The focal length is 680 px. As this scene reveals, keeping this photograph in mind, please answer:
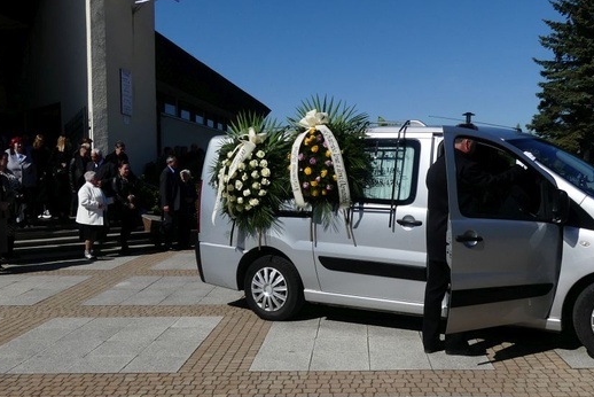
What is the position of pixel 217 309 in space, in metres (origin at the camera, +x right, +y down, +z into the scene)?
(-0.93, 1.29, 7.95)

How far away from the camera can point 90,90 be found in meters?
15.6

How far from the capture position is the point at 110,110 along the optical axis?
628 inches

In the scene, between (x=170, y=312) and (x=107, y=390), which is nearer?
(x=107, y=390)

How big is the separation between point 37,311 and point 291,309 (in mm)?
3226

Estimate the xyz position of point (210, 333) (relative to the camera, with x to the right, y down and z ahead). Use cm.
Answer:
(-87, 135, 682)

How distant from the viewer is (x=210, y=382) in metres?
5.27

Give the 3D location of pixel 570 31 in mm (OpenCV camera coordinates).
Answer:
(15333, -9356, 38002)

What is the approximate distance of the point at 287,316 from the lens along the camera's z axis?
7019mm

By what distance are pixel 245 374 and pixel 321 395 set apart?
0.80 m

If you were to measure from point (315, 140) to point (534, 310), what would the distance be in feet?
8.36

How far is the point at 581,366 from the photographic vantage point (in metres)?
5.42

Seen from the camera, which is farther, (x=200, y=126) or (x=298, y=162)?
(x=200, y=126)

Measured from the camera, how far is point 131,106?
55.8 ft

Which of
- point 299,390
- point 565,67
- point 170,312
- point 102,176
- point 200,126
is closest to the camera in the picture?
point 299,390

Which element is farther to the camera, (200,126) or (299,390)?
(200,126)

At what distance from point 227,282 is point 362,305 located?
162 centimetres

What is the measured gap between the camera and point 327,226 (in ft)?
21.7

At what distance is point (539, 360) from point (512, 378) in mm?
553

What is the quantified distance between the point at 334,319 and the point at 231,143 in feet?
7.05

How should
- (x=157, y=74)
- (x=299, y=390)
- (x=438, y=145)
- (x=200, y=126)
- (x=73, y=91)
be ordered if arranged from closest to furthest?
(x=299, y=390) → (x=438, y=145) → (x=73, y=91) → (x=157, y=74) → (x=200, y=126)

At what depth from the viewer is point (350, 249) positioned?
6.45m

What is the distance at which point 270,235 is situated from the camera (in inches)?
273
